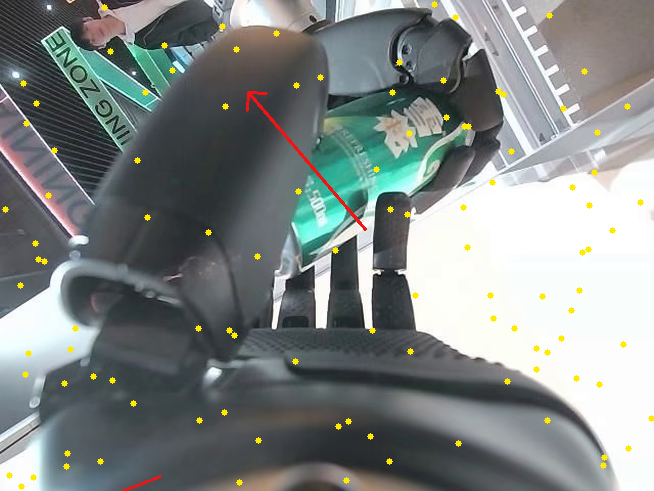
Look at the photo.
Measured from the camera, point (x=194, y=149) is 5.6 cm away.
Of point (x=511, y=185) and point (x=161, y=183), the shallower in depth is point (x=161, y=183).
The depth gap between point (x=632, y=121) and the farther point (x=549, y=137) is 9.6 cm.
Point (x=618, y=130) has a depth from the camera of 27.1 cm.
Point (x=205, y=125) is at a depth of 5.8 cm.
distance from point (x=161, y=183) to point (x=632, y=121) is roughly 40.0 cm
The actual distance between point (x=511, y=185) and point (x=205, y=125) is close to 29.4 cm.
